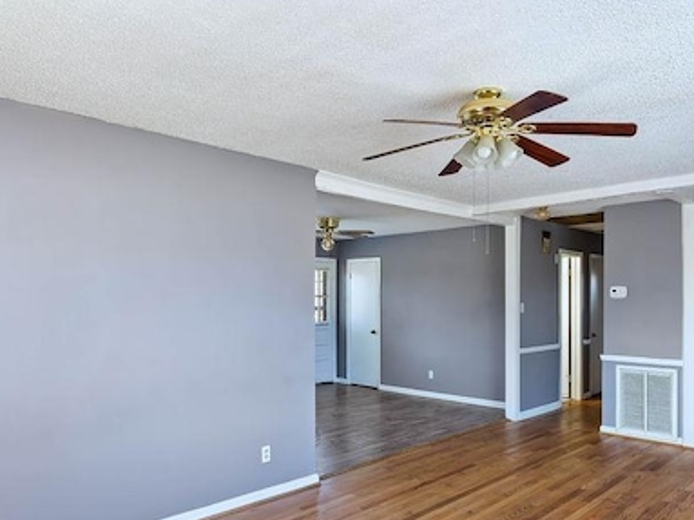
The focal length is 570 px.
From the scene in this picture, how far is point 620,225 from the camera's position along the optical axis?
573 centimetres

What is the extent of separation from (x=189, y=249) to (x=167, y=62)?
134 centimetres

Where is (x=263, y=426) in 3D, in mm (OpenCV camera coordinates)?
(-574, 1156, 3869)

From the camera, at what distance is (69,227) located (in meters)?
3.09

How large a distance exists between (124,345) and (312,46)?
1.97 metres

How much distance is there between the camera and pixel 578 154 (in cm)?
393

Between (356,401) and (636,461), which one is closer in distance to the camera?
(636,461)

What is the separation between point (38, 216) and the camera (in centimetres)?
299

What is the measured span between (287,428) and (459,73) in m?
2.66

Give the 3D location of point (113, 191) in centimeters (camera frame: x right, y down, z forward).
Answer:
(-132, -38, 327)

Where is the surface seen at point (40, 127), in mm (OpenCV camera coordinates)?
(-1588, -680, 3031)

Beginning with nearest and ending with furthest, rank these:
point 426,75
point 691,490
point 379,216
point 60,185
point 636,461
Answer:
point 426,75 < point 60,185 < point 691,490 < point 636,461 < point 379,216

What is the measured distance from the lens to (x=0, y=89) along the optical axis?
111 inches

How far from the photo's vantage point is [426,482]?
4149 millimetres

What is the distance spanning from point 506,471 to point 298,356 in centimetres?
192

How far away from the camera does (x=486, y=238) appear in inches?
287

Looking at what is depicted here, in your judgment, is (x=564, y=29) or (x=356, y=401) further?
(x=356, y=401)

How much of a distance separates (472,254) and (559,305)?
1.25 metres

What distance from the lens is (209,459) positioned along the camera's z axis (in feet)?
11.7

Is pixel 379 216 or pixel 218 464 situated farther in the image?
pixel 379 216

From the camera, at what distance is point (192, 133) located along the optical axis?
347cm

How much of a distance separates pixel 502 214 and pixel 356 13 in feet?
14.5

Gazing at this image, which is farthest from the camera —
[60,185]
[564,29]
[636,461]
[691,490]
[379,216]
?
[379,216]
